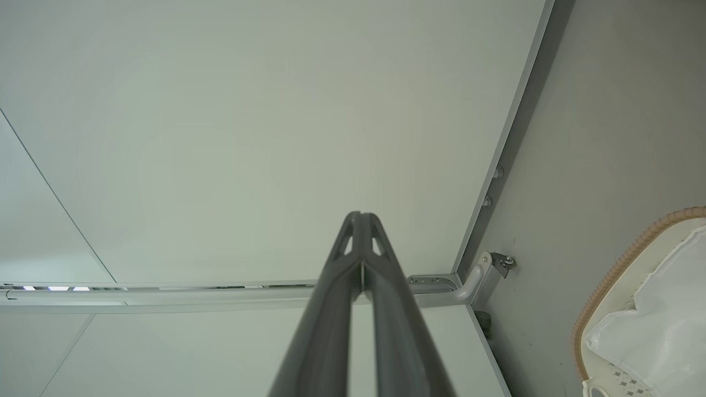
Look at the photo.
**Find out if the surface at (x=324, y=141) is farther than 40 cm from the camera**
Yes.

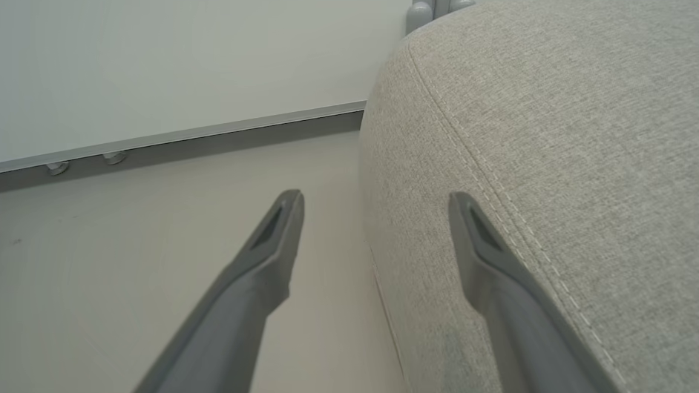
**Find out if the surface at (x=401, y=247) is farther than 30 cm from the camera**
No.

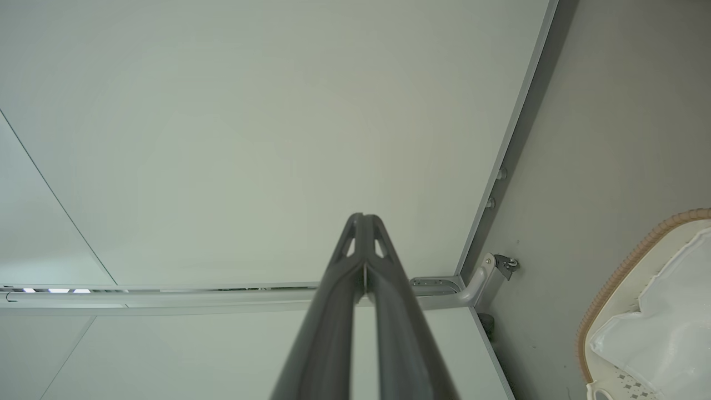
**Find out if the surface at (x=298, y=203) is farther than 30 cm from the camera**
Yes.

